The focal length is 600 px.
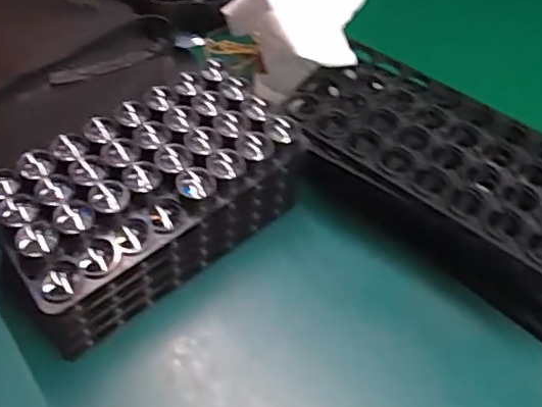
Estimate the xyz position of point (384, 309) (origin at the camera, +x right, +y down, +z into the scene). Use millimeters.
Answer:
(74, 68, 447)

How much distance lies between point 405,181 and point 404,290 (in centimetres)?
9.0

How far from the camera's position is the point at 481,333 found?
0.434 m

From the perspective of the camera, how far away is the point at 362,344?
1.448ft

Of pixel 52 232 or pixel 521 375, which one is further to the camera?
pixel 521 375

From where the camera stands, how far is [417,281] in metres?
0.448

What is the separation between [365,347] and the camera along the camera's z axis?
0.441m

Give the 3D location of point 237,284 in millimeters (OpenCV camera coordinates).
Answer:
(-26, 54, 441)

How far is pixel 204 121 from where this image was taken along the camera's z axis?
15.44 inches

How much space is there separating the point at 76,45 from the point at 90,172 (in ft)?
0.597

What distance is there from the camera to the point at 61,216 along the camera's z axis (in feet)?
1.121

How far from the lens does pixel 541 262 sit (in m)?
0.378

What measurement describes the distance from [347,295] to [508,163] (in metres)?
0.139

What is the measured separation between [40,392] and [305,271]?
0.193 metres

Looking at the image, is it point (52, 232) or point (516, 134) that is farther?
point (516, 134)

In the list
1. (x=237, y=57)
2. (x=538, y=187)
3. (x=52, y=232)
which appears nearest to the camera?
(x=52, y=232)

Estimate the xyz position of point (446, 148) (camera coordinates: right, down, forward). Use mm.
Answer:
(112, -39, 410)

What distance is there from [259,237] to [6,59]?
0.263 m

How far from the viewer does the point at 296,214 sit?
45.5cm

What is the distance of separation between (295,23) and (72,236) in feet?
0.685

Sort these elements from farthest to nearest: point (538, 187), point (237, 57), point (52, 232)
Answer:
point (237, 57) → point (538, 187) → point (52, 232)

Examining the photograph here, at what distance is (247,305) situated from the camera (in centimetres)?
44.2
